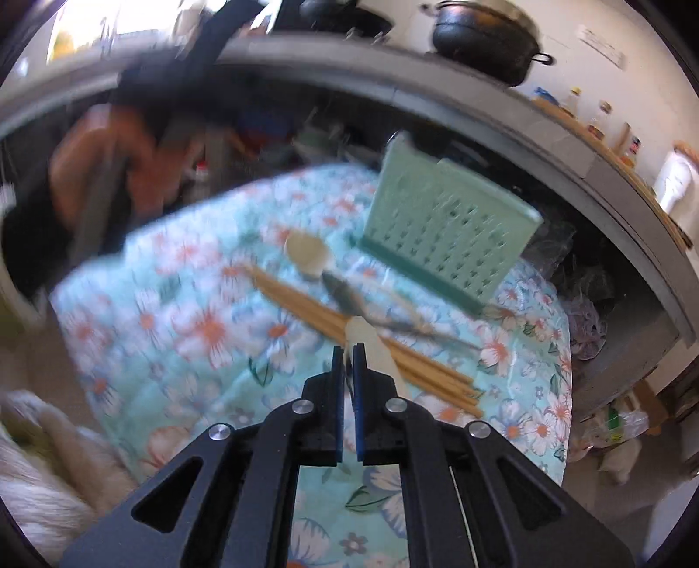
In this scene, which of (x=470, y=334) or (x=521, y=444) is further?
(x=470, y=334)

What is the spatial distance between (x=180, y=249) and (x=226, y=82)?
0.621 feet

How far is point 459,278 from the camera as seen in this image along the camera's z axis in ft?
0.963

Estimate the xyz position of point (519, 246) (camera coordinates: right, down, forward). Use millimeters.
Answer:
(182, -45, 237)

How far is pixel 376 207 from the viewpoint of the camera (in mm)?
311

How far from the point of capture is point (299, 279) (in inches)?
10.81

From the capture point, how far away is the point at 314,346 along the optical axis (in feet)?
0.721

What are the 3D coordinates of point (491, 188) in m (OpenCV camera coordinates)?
(0.146, -0.100, 0.228)

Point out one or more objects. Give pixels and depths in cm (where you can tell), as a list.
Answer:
- pale plastic spoon [371,345]
- chopsticks [315,315]: 23.3 cm
- caddy [446,232]: 27.7 cm

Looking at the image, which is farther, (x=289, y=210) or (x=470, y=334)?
(x=289, y=210)

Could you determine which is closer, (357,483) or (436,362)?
(357,483)

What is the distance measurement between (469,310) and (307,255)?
20.1 cm

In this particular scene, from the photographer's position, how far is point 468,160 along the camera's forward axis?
70.3 centimetres

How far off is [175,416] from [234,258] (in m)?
0.166

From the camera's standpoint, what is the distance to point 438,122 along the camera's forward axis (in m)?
0.409

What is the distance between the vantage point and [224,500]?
4.6cm

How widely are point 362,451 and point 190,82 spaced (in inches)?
7.21

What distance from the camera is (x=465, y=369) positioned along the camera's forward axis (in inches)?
9.35
